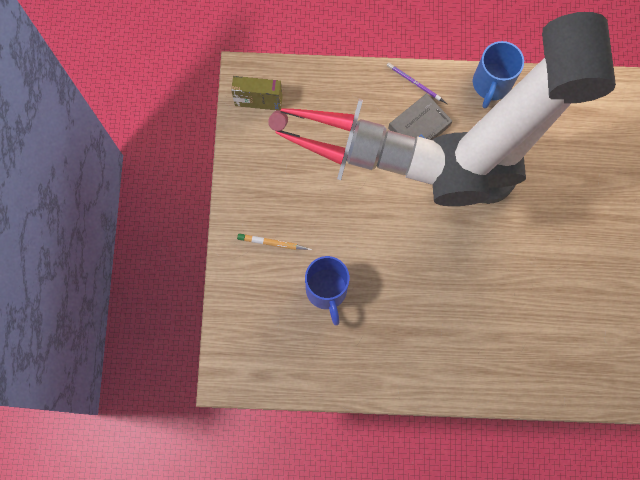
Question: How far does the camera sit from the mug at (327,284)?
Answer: approx. 1.44 m

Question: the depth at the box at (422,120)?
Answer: approx. 1.49 m

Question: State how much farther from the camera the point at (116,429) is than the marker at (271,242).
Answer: approx. 0.58 m

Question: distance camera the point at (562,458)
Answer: approx. 2.02 m

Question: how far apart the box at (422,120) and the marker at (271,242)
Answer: approx. 0.35 m

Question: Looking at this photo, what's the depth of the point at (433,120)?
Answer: approx. 1.49 m

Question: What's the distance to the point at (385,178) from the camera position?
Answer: approx. 1.49 m

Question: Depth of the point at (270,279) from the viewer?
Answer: approx. 1.45 m

